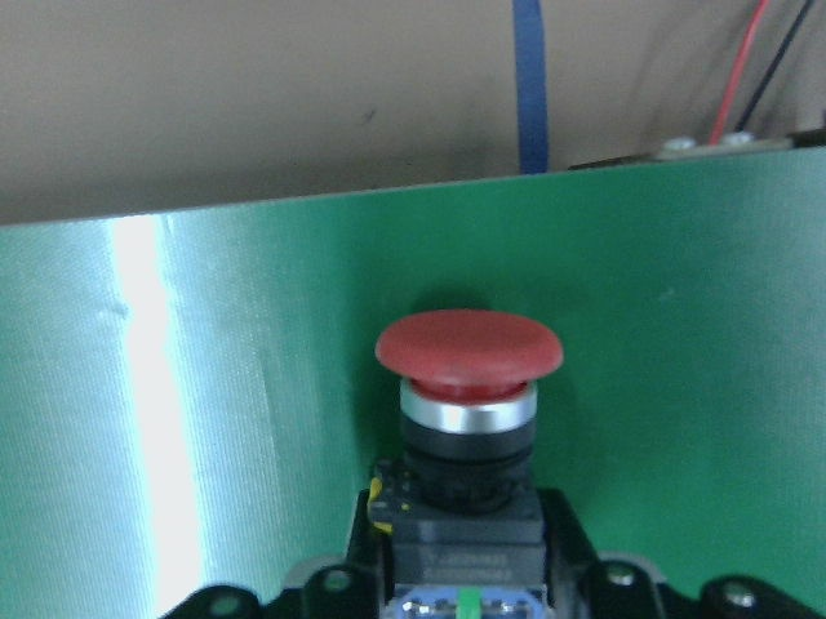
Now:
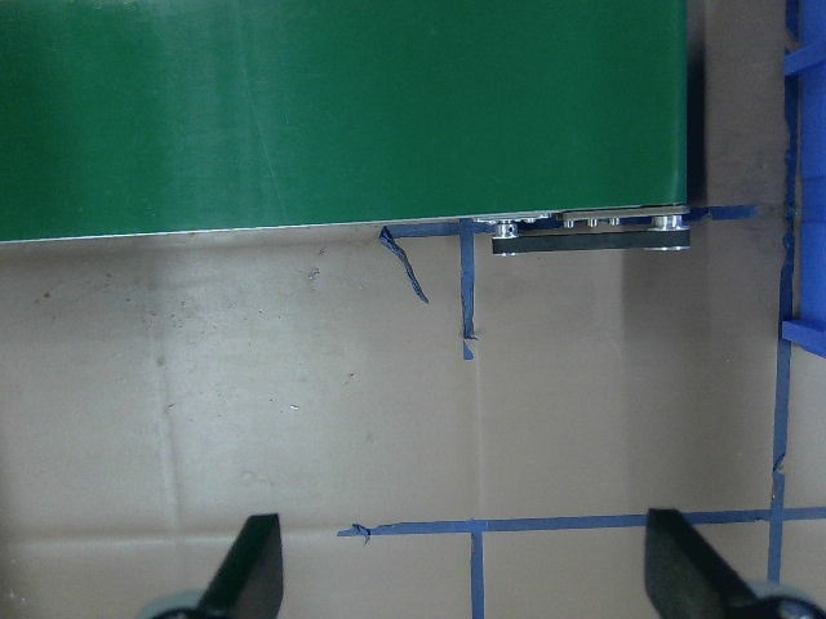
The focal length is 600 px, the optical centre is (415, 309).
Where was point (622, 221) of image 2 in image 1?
out of view
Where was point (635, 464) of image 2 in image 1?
out of view
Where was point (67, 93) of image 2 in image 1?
out of view
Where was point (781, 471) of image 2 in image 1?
out of view
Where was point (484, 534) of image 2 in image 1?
out of view
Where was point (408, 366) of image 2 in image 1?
out of view
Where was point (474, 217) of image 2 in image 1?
out of view
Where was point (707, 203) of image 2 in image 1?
out of view
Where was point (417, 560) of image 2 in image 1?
out of view
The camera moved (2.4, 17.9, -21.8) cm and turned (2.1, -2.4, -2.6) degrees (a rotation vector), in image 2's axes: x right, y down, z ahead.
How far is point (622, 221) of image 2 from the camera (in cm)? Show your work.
Match in image 1: out of view, so can't triangulate
Depth by eye ≈ 38.4 cm
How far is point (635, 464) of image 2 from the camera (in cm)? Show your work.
Match in image 1: out of view, so can't triangulate
Depth by eye ≈ 47.4 cm
